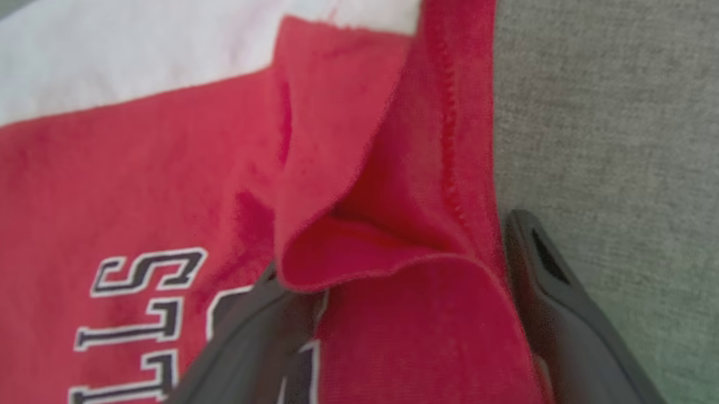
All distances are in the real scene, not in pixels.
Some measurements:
line length the spot at column 605, row 41 to the spot at column 566, row 237: 4.6 centimeters.
the spot at column 503, row 29 z-depth: 10.3 centimeters.
the spot at column 556, row 207 depth (from camera): 9.3 centimeters.
